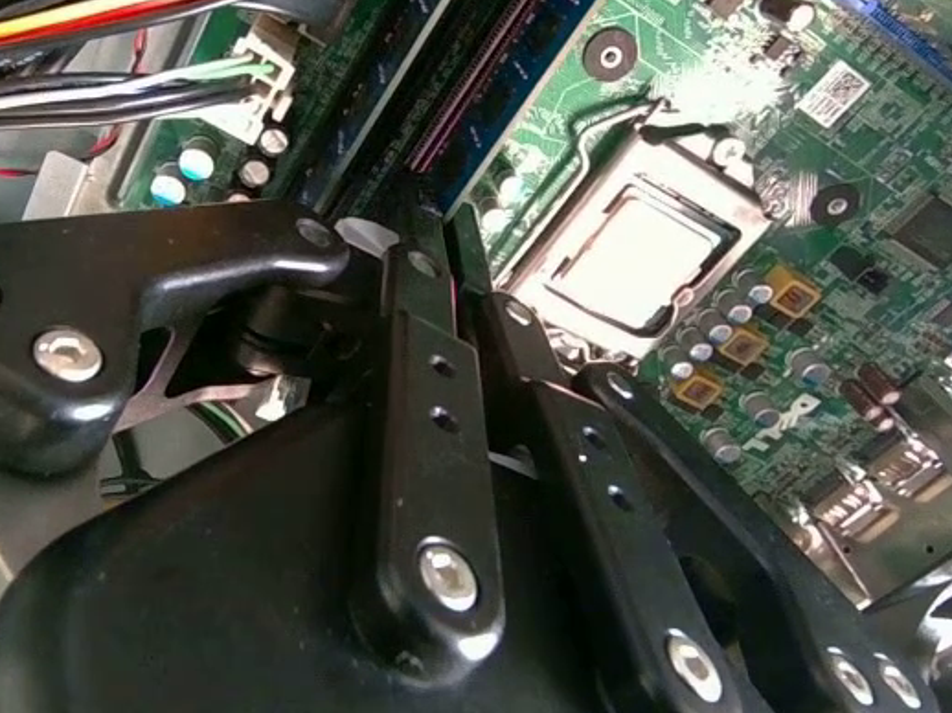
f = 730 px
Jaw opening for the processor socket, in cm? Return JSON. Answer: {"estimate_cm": 5.6}
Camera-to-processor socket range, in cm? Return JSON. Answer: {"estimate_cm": 17.8}
